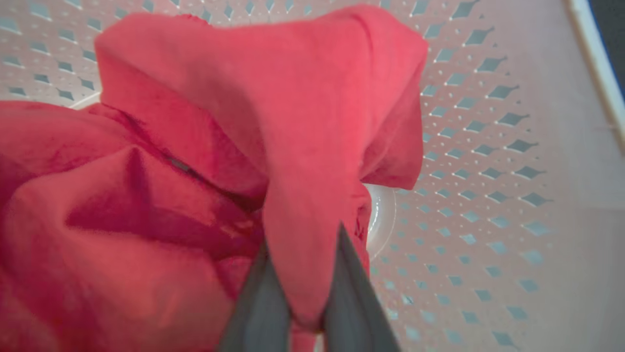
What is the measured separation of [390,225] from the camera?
16.7cm
